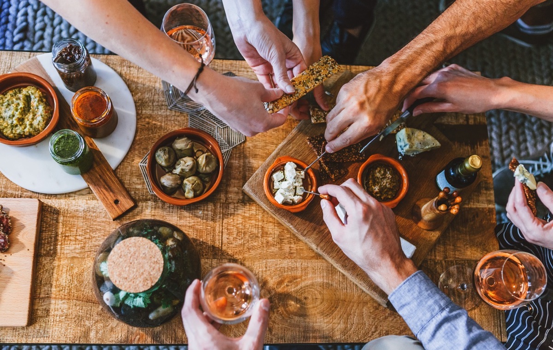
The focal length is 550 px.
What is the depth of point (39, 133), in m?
0.912
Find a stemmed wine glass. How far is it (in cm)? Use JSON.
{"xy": [497, 281], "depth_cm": 92.7}
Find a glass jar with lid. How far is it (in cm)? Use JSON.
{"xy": [144, 272], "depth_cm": 75.4}
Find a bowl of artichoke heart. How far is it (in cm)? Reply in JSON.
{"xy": [185, 166], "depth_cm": 90.7}
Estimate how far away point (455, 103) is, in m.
0.973
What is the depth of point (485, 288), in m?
0.938
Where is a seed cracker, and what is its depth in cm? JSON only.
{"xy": [306, 82], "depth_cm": 93.0}
